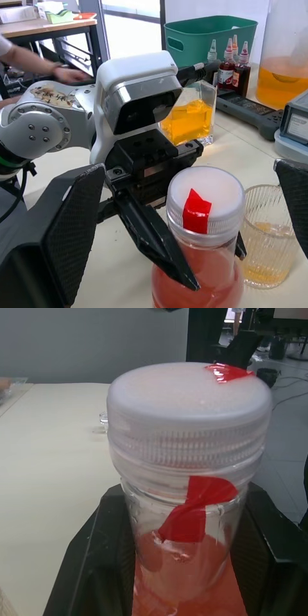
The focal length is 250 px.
**How far is pixel (299,187) from me, looking through this camera, in inches? Leave out the unit.**
3.3

**How far are pixel (256,292) and the cap at (205,195) from each other, in inches? Leave out the unit.**
7.9

**depth from camera for the cap at (205,195)
Measure in inches. Leave out the unit.**
5.1

**How much distance separates the camera from pixel (144,105), in inches? Leave out the unit.**
6.0

**Relative to pixel (171,219), how far back does pixel (292,143) sit, in inches? Leave out the unit.**
11.2

**Let me check the distance from pixel (299,187) to pixel (144,105). Measure in inches. Leave out the unit.**
3.8

**Pixel (272,11) or pixel (252,282), farther from camera?**
pixel (272,11)

